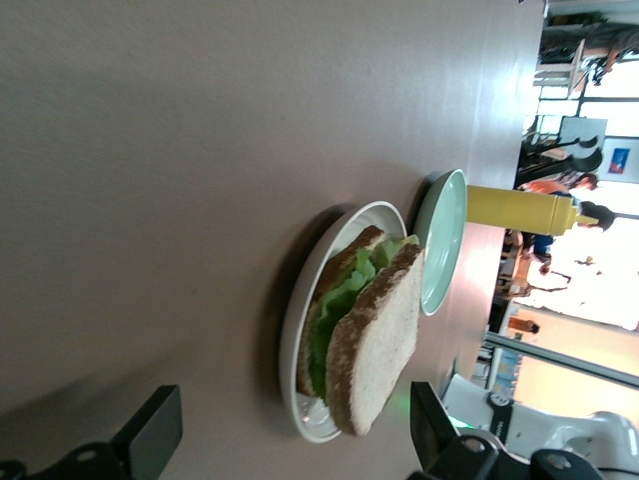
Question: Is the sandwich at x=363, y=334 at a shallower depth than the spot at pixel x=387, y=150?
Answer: yes

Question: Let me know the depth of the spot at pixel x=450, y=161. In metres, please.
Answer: 0.570 m

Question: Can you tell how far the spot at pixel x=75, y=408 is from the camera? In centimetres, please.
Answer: 15.5 cm

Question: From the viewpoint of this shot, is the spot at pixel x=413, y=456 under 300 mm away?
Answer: no

